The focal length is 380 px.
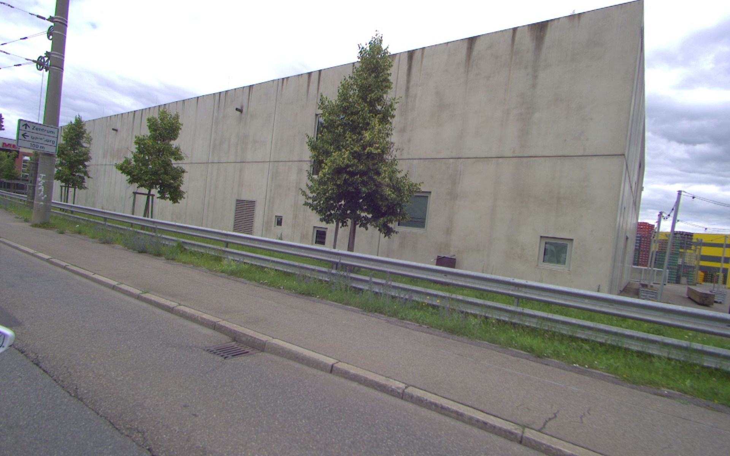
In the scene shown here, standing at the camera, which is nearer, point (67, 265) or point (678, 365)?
point (678, 365)

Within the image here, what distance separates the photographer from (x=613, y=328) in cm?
657

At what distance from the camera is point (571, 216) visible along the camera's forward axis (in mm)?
9759

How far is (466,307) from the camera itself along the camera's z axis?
6842 millimetres

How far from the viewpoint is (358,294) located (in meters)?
7.98

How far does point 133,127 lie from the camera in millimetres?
26261

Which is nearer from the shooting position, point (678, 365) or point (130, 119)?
point (678, 365)

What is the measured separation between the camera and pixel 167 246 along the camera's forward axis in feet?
39.8

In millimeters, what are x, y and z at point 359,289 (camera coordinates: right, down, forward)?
(-165, 1057, 8041)

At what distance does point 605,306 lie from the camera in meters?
5.74

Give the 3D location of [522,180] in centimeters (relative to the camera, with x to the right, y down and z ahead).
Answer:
(435, -155, 1051)

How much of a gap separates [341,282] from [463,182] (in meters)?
5.63

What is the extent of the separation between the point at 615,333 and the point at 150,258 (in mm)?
10594

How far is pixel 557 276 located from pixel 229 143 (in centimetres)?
1626

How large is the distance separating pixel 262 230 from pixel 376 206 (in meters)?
8.72

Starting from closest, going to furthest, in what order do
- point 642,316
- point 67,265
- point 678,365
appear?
point 678,365
point 642,316
point 67,265

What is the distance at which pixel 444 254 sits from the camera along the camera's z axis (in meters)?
11.8

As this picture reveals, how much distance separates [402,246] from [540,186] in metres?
4.62

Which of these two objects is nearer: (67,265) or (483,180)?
(67,265)

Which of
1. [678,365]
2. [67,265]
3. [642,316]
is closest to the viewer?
[678,365]

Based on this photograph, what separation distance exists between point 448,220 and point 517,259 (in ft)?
7.74

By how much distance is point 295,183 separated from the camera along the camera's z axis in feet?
52.8

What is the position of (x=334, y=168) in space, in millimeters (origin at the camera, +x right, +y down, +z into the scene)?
(-779, -1626, 9152)
